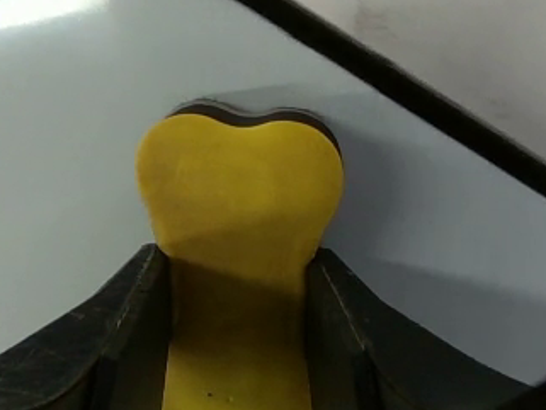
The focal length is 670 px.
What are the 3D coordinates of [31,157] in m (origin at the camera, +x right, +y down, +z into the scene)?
(-0.056, -0.011, 0.151)

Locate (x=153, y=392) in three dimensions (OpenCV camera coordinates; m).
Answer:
(-0.021, 0.033, 0.120)

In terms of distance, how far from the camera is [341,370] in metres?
0.09

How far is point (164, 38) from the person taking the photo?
0.14m

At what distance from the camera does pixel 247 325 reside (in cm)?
13.9

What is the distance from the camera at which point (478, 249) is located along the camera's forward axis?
0.471ft

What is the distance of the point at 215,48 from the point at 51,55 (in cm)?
3.6

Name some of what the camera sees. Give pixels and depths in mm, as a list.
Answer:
- whiteboard (7, 189): 156 mm
- sponge (235, 239): 132 mm

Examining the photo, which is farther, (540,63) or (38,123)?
(540,63)

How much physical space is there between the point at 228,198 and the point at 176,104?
26mm

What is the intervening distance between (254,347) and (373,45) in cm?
13.1

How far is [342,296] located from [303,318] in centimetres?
3.1

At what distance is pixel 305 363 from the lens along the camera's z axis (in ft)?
0.47

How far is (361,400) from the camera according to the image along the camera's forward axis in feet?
0.26

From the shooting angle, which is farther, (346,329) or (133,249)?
(133,249)

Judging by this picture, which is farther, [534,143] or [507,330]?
[534,143]

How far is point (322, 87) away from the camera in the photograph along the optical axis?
13.5 cm

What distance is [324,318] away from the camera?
11.3cm
